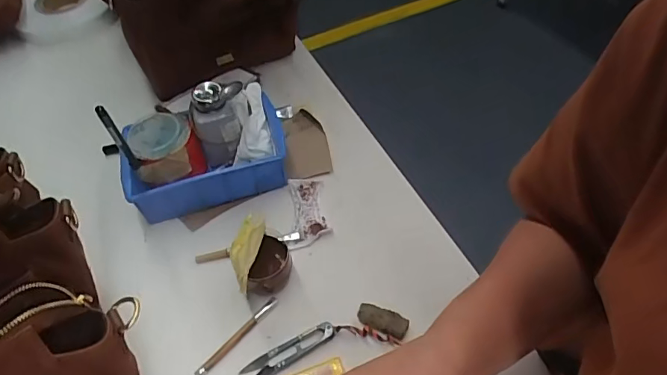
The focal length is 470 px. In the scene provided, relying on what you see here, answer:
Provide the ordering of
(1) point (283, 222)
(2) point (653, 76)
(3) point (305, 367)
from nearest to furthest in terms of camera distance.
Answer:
1. (2) point (653, 76)
2. (3) point (305, 367)
3. (1) point (283, 222)

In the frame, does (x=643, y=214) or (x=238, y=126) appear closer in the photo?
(x=643, y=214)

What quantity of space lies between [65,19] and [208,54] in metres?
0.406

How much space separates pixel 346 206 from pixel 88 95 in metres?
0.684

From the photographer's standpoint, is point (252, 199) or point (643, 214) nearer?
point (643, 214)

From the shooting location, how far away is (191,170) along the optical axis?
23.36 inches

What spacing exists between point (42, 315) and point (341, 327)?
0.272m

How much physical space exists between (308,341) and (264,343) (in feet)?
0.155

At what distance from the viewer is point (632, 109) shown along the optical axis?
25.4 centimetres

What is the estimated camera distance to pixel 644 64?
0.242 metres

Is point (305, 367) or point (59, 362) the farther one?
point (305, 367)

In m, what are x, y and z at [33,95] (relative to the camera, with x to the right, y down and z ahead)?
(-0.608, -0.186, 0.933)

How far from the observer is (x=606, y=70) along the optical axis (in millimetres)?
266

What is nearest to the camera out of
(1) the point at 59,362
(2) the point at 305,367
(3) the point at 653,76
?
(3) the point at 653,76

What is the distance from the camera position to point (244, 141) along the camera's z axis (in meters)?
0.587

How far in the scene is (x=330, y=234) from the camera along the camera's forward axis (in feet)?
1.849

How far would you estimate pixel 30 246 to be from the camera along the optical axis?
390 mm

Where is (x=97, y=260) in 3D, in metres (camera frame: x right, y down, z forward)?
(-0.289, 0.089, 0.564)

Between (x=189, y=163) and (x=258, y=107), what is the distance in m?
0.115

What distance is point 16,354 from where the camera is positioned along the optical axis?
30.8cm

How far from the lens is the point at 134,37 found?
0.670m

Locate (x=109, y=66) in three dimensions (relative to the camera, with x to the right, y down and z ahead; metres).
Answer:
(-0.462, -0.250, 0.956)
